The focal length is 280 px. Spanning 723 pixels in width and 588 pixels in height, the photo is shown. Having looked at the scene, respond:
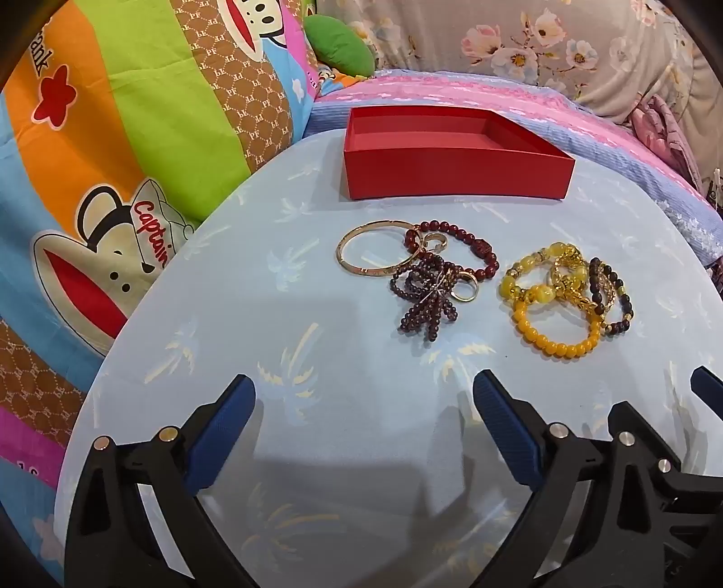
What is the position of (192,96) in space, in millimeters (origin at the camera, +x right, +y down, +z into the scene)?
(-202, -236, 223)

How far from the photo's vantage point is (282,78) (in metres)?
0.35

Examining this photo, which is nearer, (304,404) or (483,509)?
(483,509)

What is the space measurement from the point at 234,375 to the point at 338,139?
0.39 m

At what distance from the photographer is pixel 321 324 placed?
6.28 inches

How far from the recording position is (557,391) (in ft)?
0.38

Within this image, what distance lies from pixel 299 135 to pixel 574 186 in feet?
1.51

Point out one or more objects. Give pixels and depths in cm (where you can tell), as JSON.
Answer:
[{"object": "dark bead bracelet", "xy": [619, 299]}, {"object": "round light-blue table", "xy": [316, 344], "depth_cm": 15.0}, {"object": "purple bead bow", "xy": [425, 303], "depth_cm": 15.0}, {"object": "gold bangle", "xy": [362, 267]}]

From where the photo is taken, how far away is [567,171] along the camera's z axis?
0.685 ft

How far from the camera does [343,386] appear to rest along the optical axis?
0.436 ft

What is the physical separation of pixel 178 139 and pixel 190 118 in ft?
0.11

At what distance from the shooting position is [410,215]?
22.5cm

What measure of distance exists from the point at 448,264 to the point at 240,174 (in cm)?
29.5

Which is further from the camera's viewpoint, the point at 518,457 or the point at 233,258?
the point at 233,258

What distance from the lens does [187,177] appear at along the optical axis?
25.0 centimetres

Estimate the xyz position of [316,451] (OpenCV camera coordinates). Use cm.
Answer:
(-2.0, 7.2, 11.1)

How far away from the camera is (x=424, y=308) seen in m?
0.15

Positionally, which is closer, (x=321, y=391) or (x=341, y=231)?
(x=321, y=391)
